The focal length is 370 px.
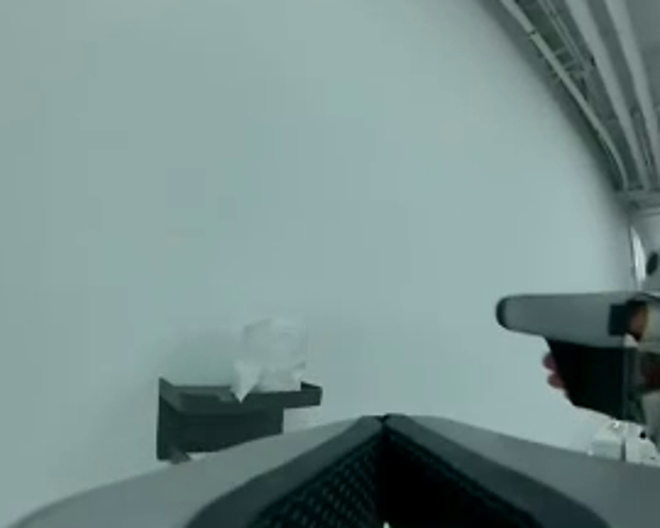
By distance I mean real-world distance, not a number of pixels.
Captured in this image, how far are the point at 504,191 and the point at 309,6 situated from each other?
2.949ft

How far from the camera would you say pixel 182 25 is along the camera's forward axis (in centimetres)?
50.5

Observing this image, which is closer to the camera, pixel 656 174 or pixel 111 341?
pixel 111 341

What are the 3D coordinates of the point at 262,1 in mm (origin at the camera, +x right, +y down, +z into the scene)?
(-139, -502, 613)

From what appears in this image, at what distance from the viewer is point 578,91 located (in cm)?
191.7

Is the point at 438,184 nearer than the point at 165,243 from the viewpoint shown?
No

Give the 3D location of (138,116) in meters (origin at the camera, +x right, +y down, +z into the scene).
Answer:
(-0.264, -0.197, 0.456)

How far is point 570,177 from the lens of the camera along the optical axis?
1.924 meters

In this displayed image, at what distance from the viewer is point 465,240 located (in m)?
0.961

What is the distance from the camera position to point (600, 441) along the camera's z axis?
1.308 meters

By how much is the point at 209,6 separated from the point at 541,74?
2.170m

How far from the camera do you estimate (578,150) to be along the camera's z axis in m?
2.253

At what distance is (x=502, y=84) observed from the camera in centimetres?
138.7

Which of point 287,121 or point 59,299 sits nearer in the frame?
point 59,299

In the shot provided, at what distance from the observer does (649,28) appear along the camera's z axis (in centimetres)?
171.8

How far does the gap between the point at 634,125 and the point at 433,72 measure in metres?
2.628

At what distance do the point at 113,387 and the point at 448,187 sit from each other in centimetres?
86.5
